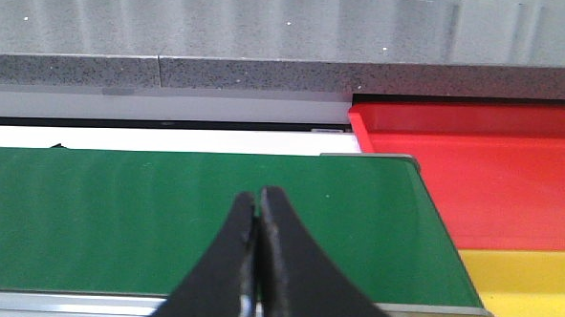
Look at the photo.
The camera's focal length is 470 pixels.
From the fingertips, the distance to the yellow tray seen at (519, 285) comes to 30cm.
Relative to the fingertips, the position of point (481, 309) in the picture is lower.
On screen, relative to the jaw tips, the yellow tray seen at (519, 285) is lower.
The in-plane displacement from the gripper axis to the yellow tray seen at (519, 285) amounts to 18cm to the right and 17cm down.
